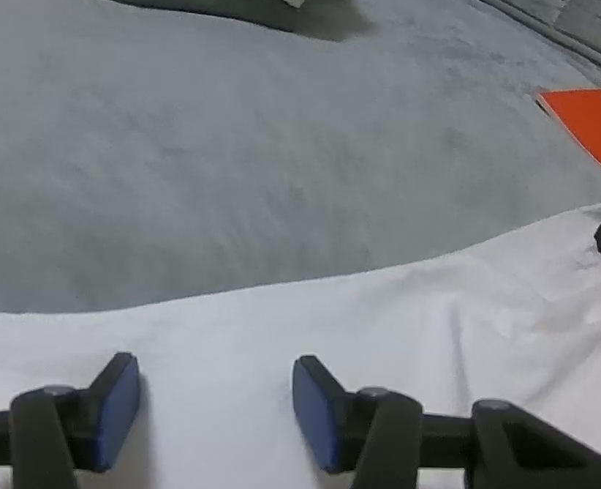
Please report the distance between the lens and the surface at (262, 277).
8.0 in

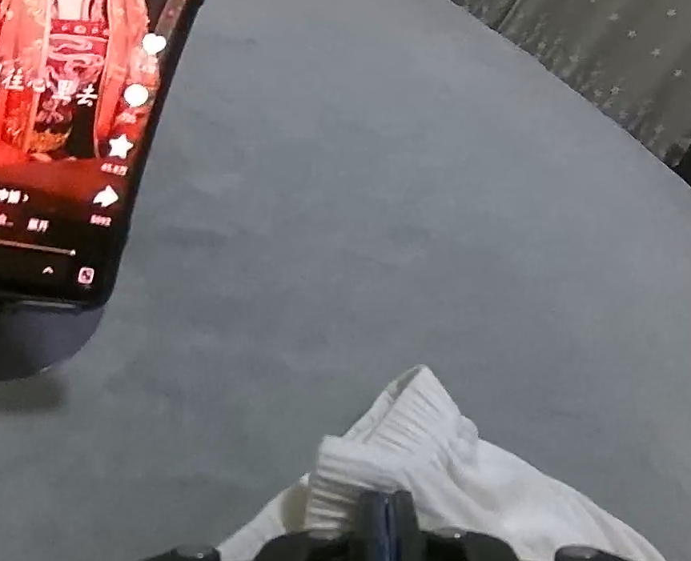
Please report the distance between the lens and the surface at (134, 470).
6.4 in

